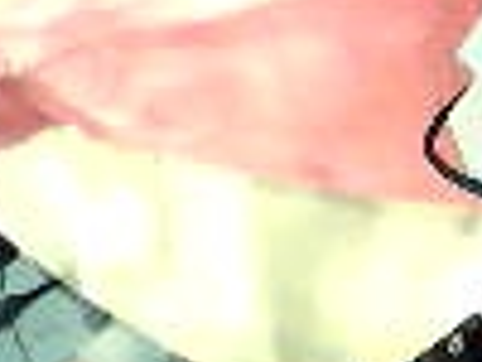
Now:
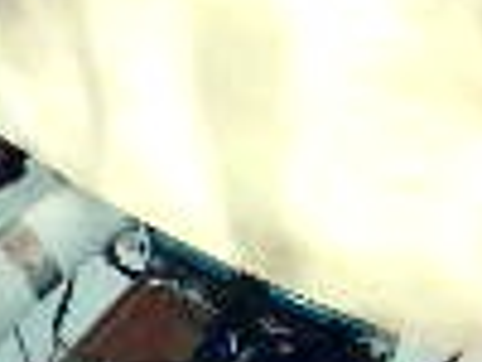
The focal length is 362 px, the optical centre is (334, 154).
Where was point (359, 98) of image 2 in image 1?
[410, 321]
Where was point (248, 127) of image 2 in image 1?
[325, 326]
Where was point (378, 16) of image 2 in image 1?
[429, 281]
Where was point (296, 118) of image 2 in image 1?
[364, 326]
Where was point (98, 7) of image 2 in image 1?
[199, 222]
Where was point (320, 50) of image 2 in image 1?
[388, 293]
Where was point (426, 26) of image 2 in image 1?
[458, 289]
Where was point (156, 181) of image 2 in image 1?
[229, 344]
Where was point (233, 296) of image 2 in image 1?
out of view
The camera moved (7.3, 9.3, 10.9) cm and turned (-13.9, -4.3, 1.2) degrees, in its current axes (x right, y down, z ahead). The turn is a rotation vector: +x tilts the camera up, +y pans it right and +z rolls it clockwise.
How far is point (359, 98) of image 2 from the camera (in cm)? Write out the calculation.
Same point in image 1: (410, 321)
Lens distortion: too large to triangulate
Depth by eye ≈ 18.6 cm
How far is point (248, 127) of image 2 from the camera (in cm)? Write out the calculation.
Same point in image 1: (325, 326)
Lens distortion: too large to triangulate
Depth by eye ≈ 22.6 cm
